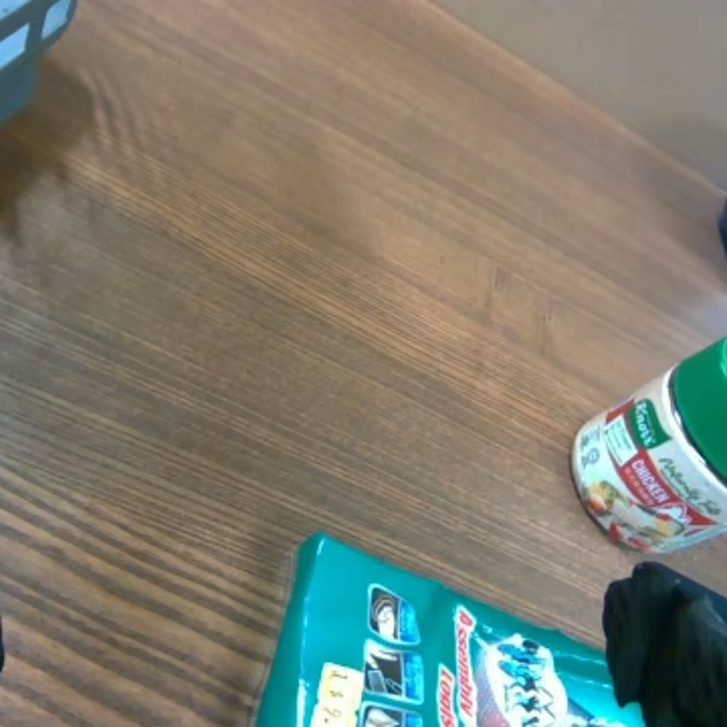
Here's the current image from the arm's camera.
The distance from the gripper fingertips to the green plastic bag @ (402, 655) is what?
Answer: 12.1 centimeters, roughly.
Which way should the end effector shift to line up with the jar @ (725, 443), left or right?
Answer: Right, I think.
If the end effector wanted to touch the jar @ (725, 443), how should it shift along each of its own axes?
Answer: Shift 15.1 centimeters to the right, 5.8 centimeters down and 13.0 centimeters forward.
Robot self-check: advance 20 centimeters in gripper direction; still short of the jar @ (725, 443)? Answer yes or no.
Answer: No.
